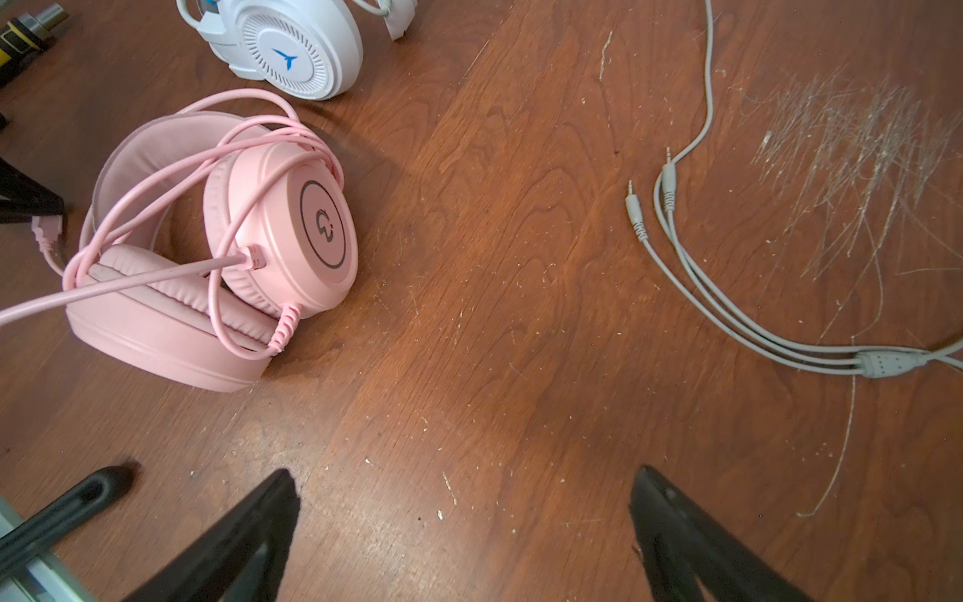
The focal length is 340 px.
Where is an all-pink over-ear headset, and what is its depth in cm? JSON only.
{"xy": [155, 314], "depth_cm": 16.3}
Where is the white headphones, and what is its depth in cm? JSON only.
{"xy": [289, 42], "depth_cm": 24.5}
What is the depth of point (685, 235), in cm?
25.0
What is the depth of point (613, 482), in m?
0.212
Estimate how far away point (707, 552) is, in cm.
6.9
